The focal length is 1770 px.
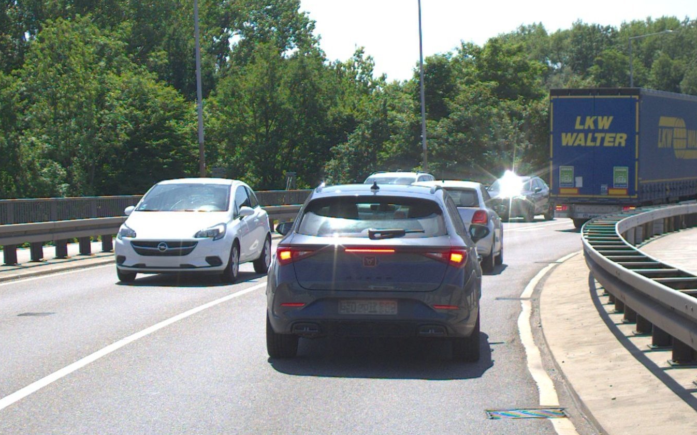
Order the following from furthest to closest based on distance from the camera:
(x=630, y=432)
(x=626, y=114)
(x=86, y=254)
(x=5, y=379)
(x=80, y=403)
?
(x=626, y=114)
(x=86, y=254)
(x=5, y=379)
(x=80, y=403)
(x=630, y=432)

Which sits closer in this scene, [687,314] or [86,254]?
[687,314]

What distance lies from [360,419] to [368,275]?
7.54 ft

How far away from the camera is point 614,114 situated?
4977cm

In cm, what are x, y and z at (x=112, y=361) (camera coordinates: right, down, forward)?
(-193, 117, 1446)

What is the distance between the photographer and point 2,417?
1104cm

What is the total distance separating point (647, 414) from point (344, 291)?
125 inches

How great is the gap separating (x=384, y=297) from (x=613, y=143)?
3750cm

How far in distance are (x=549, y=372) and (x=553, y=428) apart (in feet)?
10.5

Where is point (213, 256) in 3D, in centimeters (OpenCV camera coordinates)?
(-189, 55, 2481)

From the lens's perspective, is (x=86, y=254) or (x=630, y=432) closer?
(x=630, y=432)

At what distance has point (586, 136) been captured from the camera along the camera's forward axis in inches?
1970

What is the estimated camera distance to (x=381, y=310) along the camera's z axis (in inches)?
520

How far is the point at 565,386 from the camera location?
12.7 m

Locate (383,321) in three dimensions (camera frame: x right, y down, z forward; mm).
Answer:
(261, 766, 13128)

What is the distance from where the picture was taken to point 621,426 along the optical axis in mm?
10280

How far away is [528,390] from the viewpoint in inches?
494

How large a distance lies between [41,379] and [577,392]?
3904 millimetres

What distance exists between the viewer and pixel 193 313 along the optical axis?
19.3 m

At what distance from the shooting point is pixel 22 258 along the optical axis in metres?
28.1

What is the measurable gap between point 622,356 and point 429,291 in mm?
1840

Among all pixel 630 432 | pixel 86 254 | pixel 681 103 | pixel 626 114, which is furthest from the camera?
pixel 681 103

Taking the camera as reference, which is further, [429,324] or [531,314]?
[531,314]
